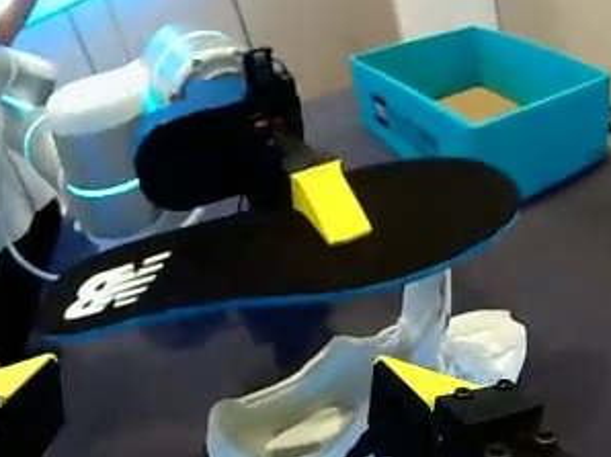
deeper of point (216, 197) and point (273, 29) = point (273, 29)
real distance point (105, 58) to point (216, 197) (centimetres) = 180.4
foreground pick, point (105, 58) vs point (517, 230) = point (517, 230)
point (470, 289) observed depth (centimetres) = 46.5
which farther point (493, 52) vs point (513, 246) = point (493, 52)
